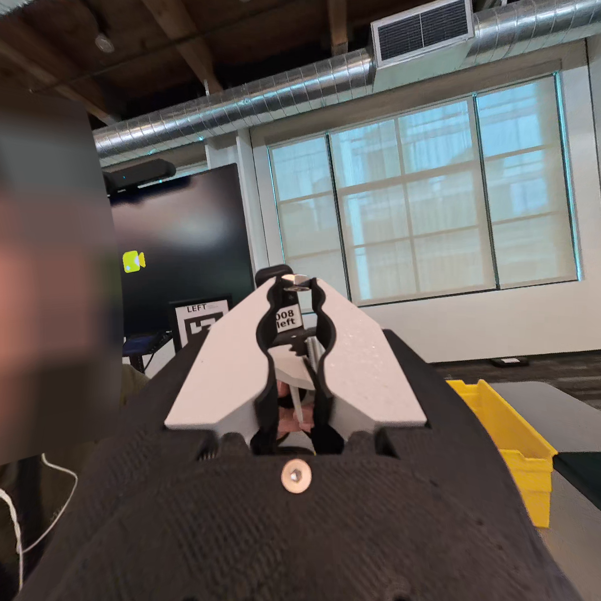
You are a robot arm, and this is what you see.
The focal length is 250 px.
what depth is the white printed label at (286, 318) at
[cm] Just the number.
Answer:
30.8
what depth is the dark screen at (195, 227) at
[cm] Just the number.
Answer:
159.2
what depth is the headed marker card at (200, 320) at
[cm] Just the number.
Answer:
91.7
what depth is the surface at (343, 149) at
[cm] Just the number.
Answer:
287.8
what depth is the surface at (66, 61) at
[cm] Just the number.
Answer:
228.9
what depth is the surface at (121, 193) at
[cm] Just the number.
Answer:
166.0
